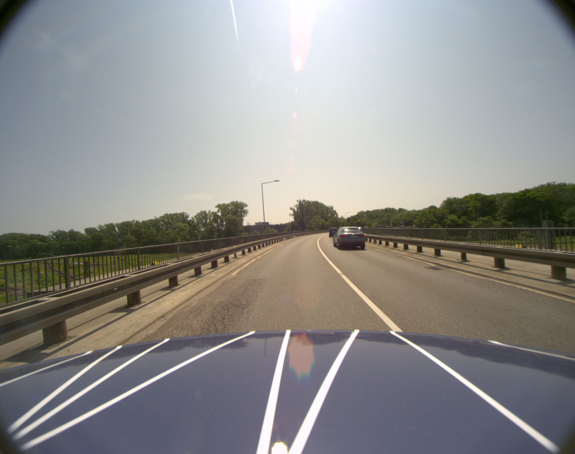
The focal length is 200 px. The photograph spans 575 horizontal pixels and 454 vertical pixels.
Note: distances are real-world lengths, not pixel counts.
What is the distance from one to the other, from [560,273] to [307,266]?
6.97 metres

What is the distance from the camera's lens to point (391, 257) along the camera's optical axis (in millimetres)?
10857

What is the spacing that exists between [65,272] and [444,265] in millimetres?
12075

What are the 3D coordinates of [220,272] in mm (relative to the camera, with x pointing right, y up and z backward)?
(-2616, -1654, -7749)

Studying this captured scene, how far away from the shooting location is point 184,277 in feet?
17.7

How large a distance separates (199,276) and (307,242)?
18.3 meters

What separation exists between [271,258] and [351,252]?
5698mm

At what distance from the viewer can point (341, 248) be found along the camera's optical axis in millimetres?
13083

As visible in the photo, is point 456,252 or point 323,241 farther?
point 323,241

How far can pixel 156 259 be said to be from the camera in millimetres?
8661

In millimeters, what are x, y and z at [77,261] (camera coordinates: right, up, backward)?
(-5775, -893, -5533)

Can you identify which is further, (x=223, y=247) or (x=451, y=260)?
(x=223, y=247)

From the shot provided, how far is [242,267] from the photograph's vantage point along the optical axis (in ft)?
29.5

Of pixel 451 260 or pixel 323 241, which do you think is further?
pixel 323 241

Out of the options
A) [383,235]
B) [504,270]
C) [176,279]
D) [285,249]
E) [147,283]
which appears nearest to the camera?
[147,283]

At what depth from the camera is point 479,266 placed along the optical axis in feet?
23.5

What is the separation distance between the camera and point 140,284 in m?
3.85

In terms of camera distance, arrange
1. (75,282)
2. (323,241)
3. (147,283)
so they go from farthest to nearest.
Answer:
(323,241)
(75,282)
(147,283)

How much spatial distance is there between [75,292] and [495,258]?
11549 millimetres

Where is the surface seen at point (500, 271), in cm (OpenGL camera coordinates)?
(615, -124, -586)

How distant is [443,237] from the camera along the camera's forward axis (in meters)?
12.0

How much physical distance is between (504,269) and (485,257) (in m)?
1.57

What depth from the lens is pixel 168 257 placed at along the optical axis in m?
9.37
